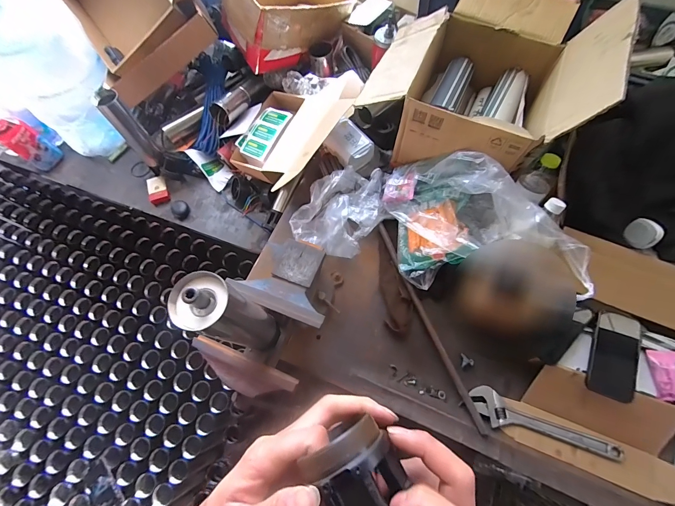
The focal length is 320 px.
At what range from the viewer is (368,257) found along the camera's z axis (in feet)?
2.572

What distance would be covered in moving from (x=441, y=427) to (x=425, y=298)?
10.49 inches

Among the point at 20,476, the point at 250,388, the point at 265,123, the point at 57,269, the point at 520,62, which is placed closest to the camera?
the point at 250,388

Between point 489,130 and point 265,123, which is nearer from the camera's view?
point 489,130

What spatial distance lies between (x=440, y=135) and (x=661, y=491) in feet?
2.698

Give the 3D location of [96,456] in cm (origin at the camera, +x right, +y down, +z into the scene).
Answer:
(-80.9, 68.6, 106.5)

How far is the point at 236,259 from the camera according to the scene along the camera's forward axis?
4.251 feet

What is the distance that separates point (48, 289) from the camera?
1322 millimetres

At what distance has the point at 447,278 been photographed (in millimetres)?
696

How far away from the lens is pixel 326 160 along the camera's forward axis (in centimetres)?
88.4

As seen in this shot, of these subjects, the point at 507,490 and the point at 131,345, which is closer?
the point at 507,490

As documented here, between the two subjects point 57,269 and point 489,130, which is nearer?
point 489,130

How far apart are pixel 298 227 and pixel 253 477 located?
1.981ft

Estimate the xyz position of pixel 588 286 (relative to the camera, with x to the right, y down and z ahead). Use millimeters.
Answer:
(438, 58, 553)

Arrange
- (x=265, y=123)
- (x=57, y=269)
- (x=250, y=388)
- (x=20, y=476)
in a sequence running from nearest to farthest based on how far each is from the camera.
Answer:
(x=250, y=388) → (x=265, y=123) → (x=20, y=476) → (x=57, y=269)

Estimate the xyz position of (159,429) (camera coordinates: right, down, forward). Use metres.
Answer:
(-0.611, 0.607, 1.089)

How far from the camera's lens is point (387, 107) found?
2.851 feet

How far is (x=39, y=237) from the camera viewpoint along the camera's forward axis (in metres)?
1.409

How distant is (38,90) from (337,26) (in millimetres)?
1003

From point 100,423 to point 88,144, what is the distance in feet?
3.194

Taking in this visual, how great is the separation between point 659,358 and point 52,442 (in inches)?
68.10

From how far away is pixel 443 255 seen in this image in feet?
2.238

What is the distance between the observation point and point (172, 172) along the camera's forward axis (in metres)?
1.047
